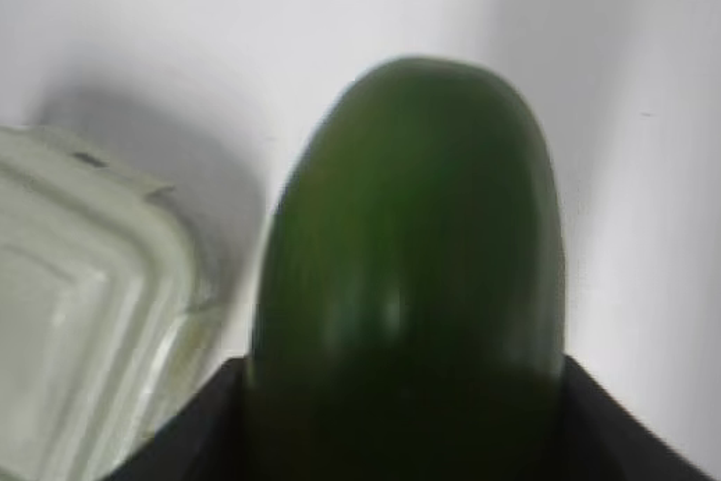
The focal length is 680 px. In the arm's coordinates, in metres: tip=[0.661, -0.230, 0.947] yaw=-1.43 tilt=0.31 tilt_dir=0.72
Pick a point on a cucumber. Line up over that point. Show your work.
Cucumber: pixel (405, 325)
Going straight down, the gripper lands at: (396, 399)
Error right in the picture ≈ 0.005 m
Error up in the picture ≈ 0.022 m
Picture right, in the arm's axes = (cos(yaw), sin(yaw)) = (cos(-1.43), sin(-1.43)) = (0.140, -0.990)
Picture up, in the arm's axes = (-sin(yaw), cos(yaw)) = (0.990, 0.140)
Move = error right * picture right + error up * picture up = 0.005 * (0.140, -0.990) + 0.022 * (0.990, 0.140) = (0.022, -0.002) m
New position = tip + move = (0.661, -0.230) + (0.022, -0.002) = (0.683, -0.232) m
Length of the move = sqrt(0.022^2 + (-0.002)^2) = 0.022 m
Lined up to begin with (within 0.02 m)? 0.022 >= 0.02, so no
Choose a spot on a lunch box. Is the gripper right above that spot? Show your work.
Lunch box: pixel (59, 325)
Going straight down, the gripper lands at: (396, 399)
Error right in the picture ≈ -0.131 m
Error up in the picture ≈ -0.017 m (measured parallel to the ground, though from here the point appears above the landing spot)
Picture right, in the arm's axes = (cos(yaw), sin(yaw)) = (cos(-1.43), sin(-1.43)) = (0.140, -0.990)
Picture up, in the arm's axes = (-sin(yaw), cos(yaw)) = (0.990, 0.140)
Move = error right * picture right + error up * picture up = -0.131 * (0.140, -0.990) + (-0.017) * (0.990, 0.140) = (-0.035, 0.127) m
New position = tip + move = (0.661, -0.230) + (-0.035, 0.127) = (0.626, -0.103) m
Length of the move = sqrt((-0.035)^2 + 0.127^2) = 0.132 m
Lined up (within 0.02 m)? 0.132 >= 0.02, so no
